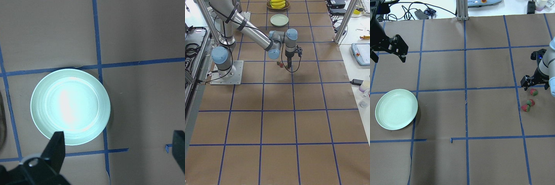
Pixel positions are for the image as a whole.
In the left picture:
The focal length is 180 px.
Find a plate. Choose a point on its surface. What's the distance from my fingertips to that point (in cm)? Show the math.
Where the fingertips would meet: pixel (118, 135), depth ≈ 15.9 cm
Plate: pixel (71, 106), depth ≈ 46.8 cm
Forward = object depth - fingertip depth = 46.8 - 15.9 = 30.9 cm
Right of the fingertips ≈ -10.0 cm
Down from the fingertips ≈ -0.2 cm
Distance = √(forward² + right² + down²) = √(30.9² + (-10.0)² + (-0.2)²) = 32.5 cm
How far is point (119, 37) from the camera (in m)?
0.44
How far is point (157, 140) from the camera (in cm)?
50.5
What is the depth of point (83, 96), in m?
0.46
